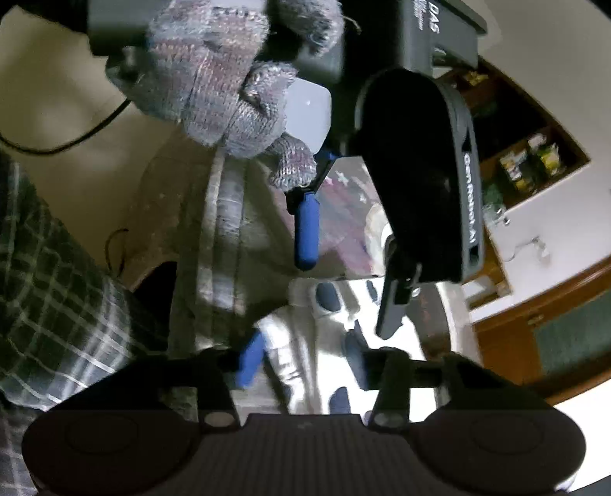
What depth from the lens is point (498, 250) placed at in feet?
6.82

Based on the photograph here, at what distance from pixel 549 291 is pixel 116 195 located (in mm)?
2757

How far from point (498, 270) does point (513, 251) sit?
826 millimetres

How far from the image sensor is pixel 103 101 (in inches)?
40.28

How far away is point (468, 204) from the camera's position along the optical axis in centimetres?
9.2

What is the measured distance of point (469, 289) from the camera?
7.110 feet

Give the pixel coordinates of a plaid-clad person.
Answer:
[51, 291]

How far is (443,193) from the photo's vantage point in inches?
3.79

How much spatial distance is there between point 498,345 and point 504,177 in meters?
1.66

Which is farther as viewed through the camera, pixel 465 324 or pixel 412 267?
pixel 465 324

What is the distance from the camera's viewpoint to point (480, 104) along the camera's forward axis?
2.87 metres

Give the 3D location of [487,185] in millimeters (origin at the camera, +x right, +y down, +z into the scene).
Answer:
(1817, -653, 2424)

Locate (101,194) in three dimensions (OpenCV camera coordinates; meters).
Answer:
(-0.757, -0.213, 0.866)

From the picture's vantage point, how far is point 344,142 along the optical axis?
0.13m

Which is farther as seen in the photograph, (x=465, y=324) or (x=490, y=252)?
(x=490, y=252)

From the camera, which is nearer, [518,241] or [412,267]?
[412,267]

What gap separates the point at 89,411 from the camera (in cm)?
4.8

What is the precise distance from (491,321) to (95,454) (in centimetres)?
250.1
